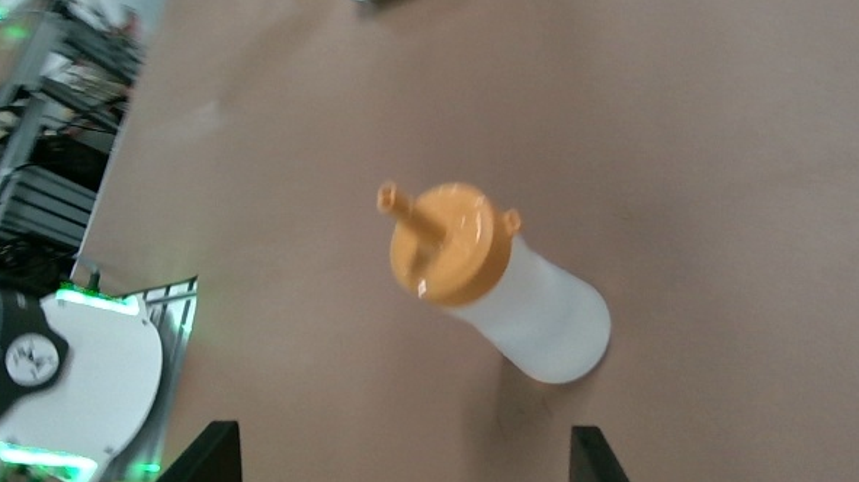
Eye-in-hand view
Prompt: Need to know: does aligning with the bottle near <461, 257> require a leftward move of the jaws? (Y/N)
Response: N

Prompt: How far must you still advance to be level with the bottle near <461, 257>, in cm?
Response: 7.7

